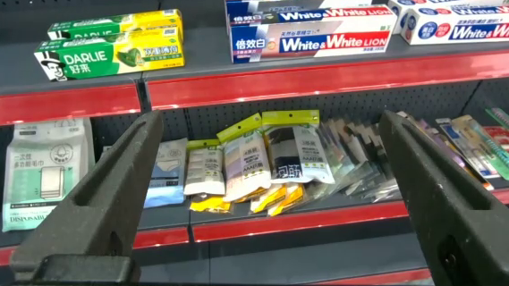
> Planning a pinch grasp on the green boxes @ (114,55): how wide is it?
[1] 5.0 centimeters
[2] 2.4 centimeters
1
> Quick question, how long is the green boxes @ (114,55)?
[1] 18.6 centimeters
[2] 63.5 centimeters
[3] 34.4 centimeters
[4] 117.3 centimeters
1
